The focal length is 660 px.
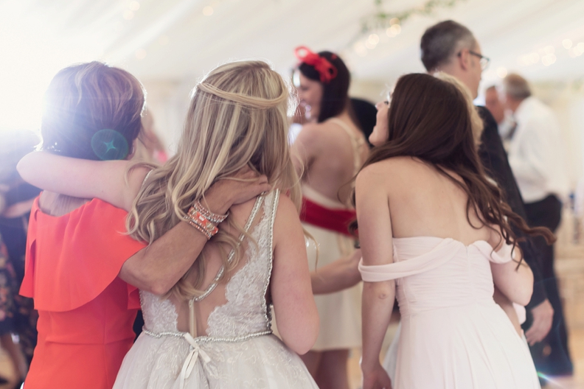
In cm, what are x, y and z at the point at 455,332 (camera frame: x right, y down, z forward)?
(41, 35, 166)

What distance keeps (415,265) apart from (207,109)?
66 cm

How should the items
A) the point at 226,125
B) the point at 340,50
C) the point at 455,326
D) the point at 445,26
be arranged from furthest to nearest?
the point at 340,50 → the point at 445,26 → the point at 455,326 → the point at 226,125

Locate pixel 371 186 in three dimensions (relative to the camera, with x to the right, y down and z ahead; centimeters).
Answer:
(20, -2, 171)

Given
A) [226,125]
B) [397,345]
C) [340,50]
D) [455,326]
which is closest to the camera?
[226,125]

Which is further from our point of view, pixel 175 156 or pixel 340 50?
pixel 340 50

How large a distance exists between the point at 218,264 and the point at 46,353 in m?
0.52

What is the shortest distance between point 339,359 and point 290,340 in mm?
1210

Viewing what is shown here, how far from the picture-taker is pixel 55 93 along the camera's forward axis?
1548 mm

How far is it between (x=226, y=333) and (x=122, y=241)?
303 millimetres

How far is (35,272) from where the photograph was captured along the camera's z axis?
1.62m

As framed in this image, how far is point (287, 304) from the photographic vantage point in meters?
1.45

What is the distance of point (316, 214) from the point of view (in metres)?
2.63

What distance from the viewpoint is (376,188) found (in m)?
1.70

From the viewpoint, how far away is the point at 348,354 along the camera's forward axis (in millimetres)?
2679

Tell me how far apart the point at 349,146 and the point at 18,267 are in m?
1.43

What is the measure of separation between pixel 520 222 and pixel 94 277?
3.93 feet

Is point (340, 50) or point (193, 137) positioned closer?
point (193, 137)

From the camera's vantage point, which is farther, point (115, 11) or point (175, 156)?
point (115, 11)

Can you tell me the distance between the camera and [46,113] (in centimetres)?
159

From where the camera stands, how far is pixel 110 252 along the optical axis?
1422mm

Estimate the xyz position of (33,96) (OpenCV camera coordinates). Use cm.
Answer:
(-283, -108, 718)

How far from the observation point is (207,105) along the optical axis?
4.66 ft
